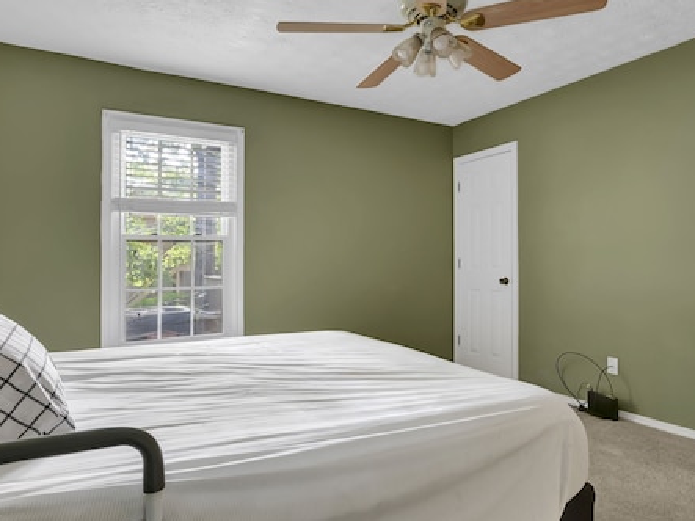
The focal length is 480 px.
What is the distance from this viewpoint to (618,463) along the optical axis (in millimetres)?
2662

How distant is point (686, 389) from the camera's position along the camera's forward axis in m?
3.11

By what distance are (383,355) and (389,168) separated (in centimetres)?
261

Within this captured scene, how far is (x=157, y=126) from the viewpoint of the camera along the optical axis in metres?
3.47

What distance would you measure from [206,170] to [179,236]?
0.55 metres

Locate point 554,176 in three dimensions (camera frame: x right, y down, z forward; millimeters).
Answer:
(1688, -686, 3939)

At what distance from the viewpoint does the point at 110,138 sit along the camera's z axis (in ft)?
10.9

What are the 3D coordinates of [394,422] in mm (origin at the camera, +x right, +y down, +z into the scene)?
(132, 458, 1358)

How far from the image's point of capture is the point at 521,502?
1404mm

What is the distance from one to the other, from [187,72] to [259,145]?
735mm

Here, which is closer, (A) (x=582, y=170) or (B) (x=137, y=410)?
(B) (x=137, y=410)

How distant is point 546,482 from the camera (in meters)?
1.47

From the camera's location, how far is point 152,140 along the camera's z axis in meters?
3.51

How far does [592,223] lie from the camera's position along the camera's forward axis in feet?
12.1

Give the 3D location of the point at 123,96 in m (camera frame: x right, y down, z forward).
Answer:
(-1.59, -1.16, 3.38)

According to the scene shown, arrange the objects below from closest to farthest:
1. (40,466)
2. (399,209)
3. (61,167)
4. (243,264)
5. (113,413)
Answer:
(40,466), (113,413), (61,167), (243,264), (399,209)

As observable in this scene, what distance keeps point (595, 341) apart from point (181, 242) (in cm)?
322

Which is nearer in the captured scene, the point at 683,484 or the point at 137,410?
the point at 137,410

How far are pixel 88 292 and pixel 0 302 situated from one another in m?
0.50

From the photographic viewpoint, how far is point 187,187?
361 centimetres

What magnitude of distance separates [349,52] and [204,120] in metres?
1.25

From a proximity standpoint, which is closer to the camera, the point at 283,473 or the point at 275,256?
the point at 283,473

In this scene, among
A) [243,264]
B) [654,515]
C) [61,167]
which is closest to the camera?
[654,515]
